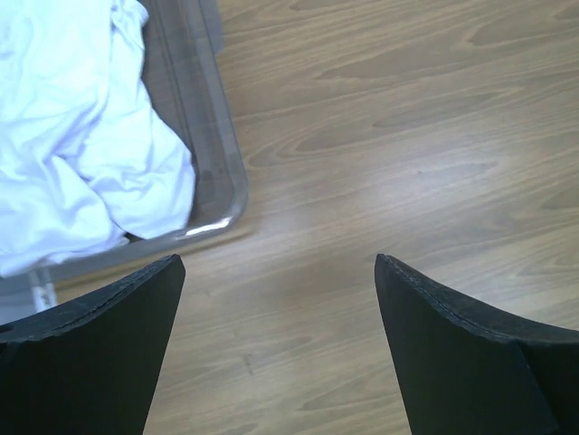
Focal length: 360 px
**Distance of the white t-shirt at [72, 136] from the lens?
A. 38.6 cm B. 20.5 cm**
A.

**Is the spot at [71, 62] more than 80 cm from where the picture was taken?
A. Yes B. No**
B.

**Farther one, the spot at [134, 343] or the bin at [222, 154]?
A. the spot at [134, 343] B. the bin at [222, 154]**
B.

**Estimate depth: the spot at [40, 115].
A. 39.2 cm B. 21.4 cm**
A.

